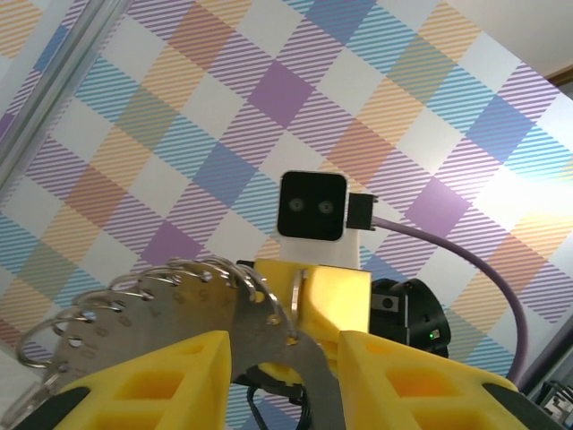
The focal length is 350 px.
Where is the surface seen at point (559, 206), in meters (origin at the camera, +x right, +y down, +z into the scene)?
(0.505, -0.018, 0.632)

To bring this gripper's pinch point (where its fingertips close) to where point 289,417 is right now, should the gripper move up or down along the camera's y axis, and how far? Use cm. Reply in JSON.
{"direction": "down", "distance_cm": 35.5}

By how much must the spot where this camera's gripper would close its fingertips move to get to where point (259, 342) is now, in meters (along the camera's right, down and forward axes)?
(-0.009, 0.010, 0.034)

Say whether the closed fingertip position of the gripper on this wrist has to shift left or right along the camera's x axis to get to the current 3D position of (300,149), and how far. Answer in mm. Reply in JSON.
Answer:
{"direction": "right", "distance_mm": 33}

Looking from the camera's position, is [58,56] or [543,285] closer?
[58,56]

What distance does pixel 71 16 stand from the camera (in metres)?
0.585

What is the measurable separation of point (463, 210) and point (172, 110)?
560 millimetres

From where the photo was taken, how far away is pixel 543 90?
2.009 feet

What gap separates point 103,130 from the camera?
64.5 cm

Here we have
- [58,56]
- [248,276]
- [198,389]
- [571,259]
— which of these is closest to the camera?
[198,389]

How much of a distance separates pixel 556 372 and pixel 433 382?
772 mm

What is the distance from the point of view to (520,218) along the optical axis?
63.6 centimetres

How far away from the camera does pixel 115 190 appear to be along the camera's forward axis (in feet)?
2.146

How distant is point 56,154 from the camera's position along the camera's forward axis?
651mm

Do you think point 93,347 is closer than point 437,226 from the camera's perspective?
Yes

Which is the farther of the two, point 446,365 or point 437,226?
point 437,226

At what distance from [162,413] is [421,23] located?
0.712 metres

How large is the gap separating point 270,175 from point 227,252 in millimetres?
164

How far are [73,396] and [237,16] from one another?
0.677 metres

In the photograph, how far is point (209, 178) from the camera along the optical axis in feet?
2.121

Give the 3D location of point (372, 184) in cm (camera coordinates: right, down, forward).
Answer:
(16.6, -5.8, 63.7)

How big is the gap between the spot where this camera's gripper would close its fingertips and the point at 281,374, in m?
0.058

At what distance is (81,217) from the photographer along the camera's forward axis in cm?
66.0

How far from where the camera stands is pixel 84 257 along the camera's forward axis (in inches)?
26.27

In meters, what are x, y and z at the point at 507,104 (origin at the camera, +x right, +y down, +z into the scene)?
(0.400, -0.198, 0.616)

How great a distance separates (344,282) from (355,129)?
0.540m

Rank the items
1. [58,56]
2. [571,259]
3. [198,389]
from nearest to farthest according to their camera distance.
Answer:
[198,389] < [58,56] < [571,259]
